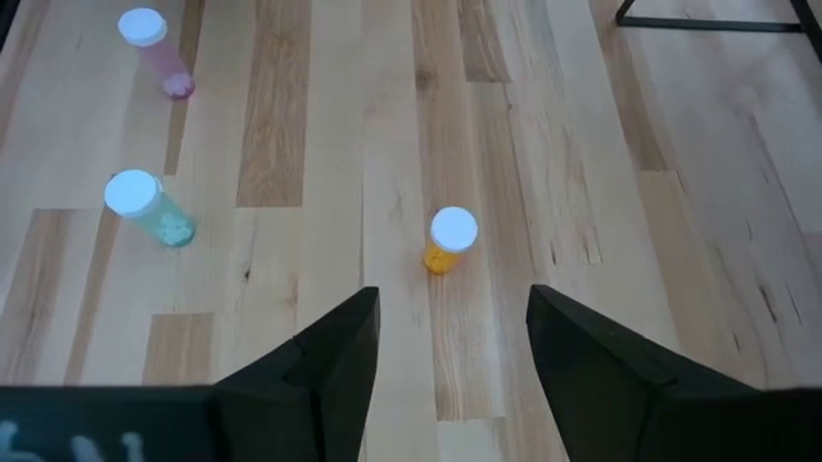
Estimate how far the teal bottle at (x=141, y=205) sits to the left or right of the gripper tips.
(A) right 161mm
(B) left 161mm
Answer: B
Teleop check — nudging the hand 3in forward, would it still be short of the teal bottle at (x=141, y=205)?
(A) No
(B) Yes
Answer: B
